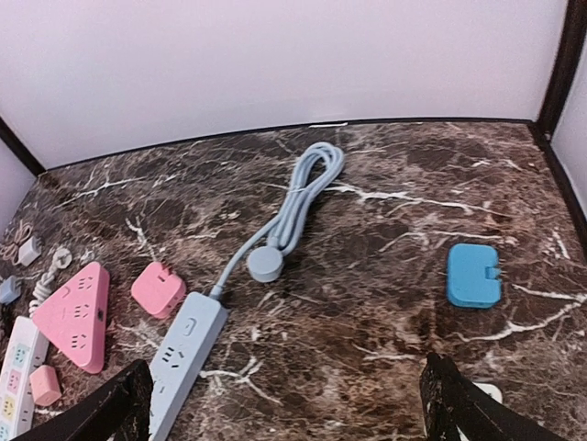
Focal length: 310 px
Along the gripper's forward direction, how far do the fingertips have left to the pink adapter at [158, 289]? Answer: 0.216 m.
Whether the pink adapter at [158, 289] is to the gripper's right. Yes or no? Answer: no
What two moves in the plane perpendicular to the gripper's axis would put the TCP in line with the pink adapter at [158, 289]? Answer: Left: 0.152 m, then down: 0.137 m.
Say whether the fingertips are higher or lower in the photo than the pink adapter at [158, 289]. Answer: Lower.
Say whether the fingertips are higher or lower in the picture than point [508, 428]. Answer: Higher.
